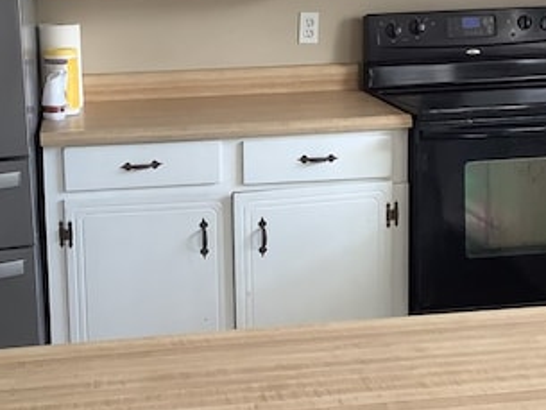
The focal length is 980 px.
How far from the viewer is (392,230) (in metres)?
3.04

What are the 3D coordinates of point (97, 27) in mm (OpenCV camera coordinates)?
(-602, -607, 3308)

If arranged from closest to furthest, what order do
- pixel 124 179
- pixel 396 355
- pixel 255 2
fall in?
pixel 396 355 → pixel 124 179 → pixel 255 2

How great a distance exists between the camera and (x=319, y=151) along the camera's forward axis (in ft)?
9.63

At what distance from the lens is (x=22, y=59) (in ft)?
8.64

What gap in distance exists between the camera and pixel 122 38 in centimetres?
333

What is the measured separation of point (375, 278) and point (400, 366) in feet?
6.40

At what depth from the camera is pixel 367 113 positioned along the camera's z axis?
3.00 metres

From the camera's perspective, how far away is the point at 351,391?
1055mm

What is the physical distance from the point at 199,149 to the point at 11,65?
0.60 metres

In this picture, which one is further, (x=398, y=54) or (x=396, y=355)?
(x=398, y=54)

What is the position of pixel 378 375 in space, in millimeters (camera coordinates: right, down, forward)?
(114, 183, 1093)

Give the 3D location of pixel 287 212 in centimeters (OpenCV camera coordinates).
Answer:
(4, 2, 296)

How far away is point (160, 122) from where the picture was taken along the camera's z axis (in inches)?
115

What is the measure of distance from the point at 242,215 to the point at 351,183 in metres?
0.34

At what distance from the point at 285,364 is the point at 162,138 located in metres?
1.78

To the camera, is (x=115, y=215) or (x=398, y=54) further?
(x=398, y=54)

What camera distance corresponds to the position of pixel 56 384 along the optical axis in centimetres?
108

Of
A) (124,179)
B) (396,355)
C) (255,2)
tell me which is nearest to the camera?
(396,355)

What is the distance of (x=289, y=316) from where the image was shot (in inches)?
120

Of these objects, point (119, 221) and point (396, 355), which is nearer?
point (396, 355)

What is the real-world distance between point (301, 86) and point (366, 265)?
2.47 ft

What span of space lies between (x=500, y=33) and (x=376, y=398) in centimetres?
268
